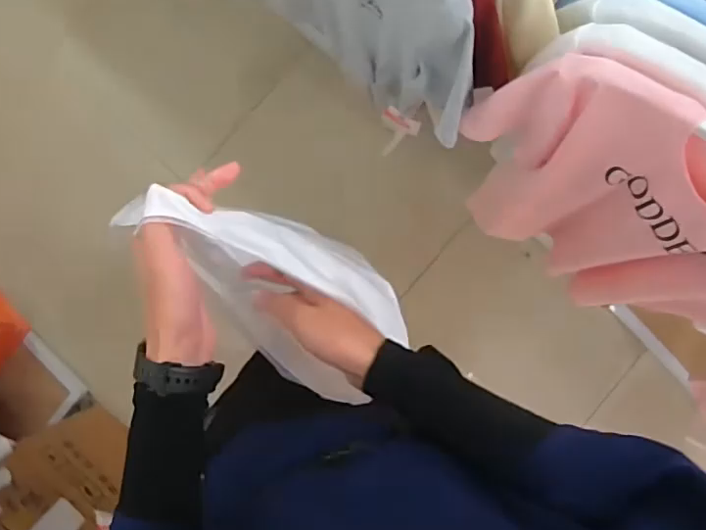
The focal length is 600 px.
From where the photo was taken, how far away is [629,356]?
1.487 m

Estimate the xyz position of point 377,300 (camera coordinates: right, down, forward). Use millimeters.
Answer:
(21, 31, 535)

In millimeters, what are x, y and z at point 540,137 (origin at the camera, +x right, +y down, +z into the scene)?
(201, -137, 610)

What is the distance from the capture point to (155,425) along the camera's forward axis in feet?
1.305

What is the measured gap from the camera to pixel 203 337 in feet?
1.364

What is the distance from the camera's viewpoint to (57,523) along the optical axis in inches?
35.18

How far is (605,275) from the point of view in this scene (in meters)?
0.833

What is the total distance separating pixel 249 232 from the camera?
1.428ft

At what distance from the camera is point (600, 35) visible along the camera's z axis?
45.9 cm

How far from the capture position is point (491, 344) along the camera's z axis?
160.7cm

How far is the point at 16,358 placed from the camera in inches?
54.76
